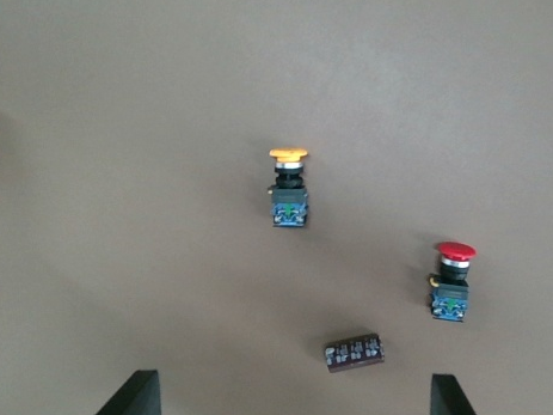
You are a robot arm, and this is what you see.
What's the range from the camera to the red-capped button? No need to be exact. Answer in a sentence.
From the look of it, the red-capped button is 48cm from the camera.
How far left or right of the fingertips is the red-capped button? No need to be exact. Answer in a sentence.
Lining my fingers up with the red-capped button takes a sideways move of 15cm to the right.
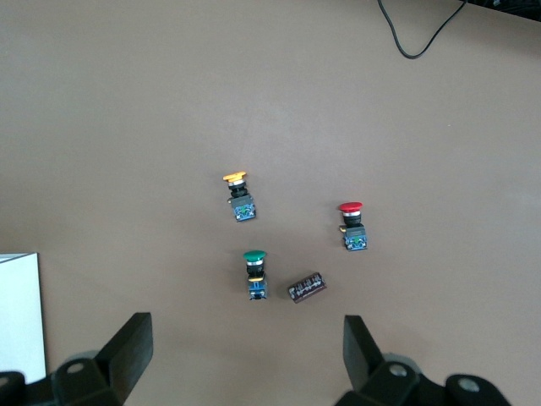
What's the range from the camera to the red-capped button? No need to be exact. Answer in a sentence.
From the look of it, the red-capped button is 54cm from the camera.
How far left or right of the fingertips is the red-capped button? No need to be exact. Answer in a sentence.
Lining my fingers up with the red-capped button takes a sideways move of 15cm to the right.
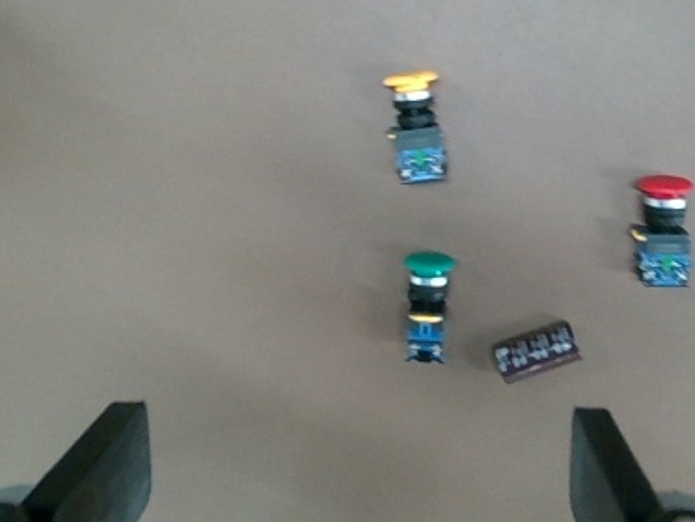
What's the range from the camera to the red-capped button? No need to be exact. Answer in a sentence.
From the look of it, the red-capped button is 52cm from the camera.
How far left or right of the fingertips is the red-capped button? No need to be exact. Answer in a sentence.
Lining my fingers up with the red-capped button takes a sideways move of 19cm to the right.
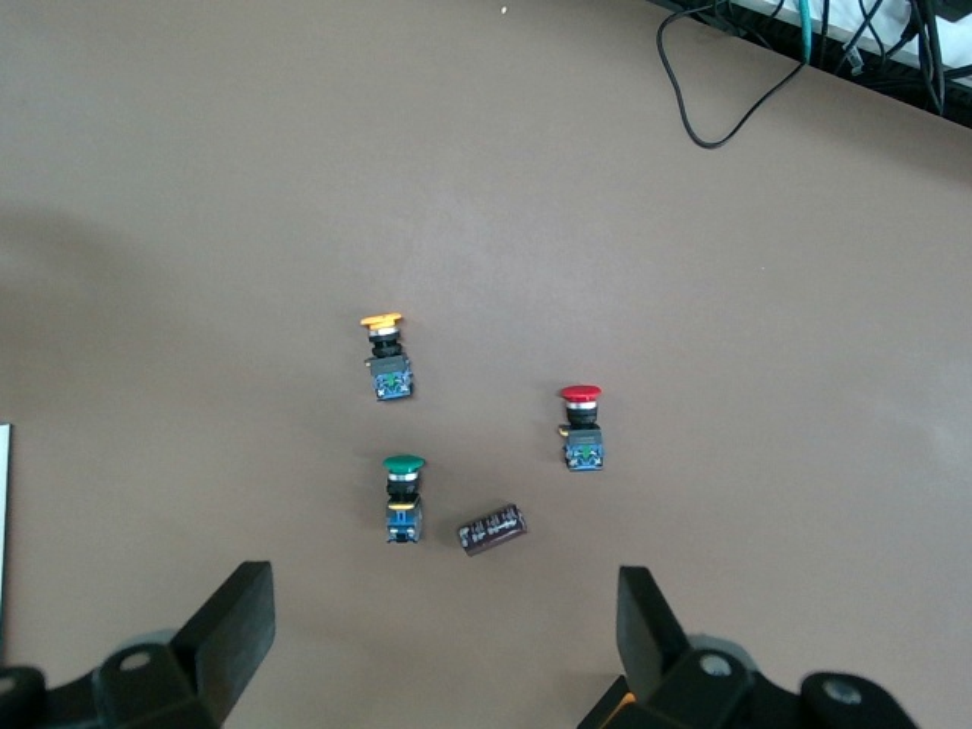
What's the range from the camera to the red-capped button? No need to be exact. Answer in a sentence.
From the look of it, the red-capped button is 55cm from the camera.
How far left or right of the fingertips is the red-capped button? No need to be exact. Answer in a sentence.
Lining my fingers up with the red-capped button takes a sideways move of 10cm to the right.
